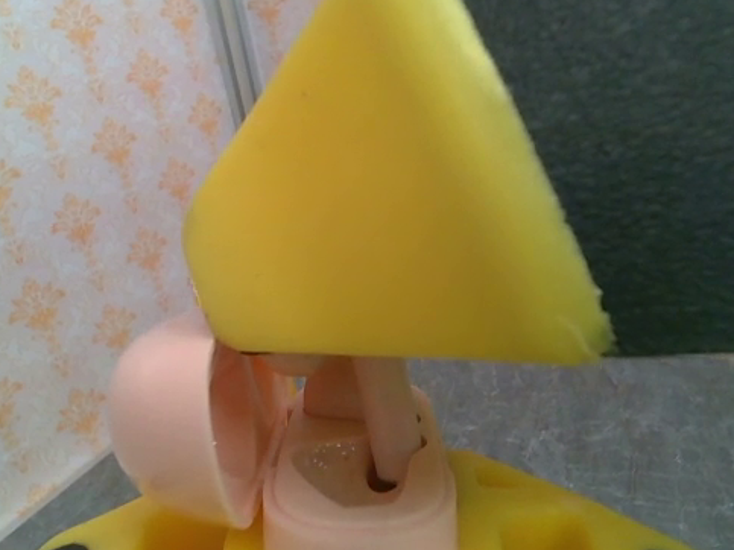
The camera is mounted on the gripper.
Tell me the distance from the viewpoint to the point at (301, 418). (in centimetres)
~7.6 cm

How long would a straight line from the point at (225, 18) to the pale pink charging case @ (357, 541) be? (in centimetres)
~77.8 cm

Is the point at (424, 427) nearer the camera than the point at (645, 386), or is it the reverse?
The point at (424, 427)

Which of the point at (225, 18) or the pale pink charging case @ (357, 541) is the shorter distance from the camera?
The pale pink charging case @ (357, 541)

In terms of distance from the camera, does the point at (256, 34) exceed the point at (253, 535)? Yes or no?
Yes

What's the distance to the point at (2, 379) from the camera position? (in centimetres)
~54.2 cm

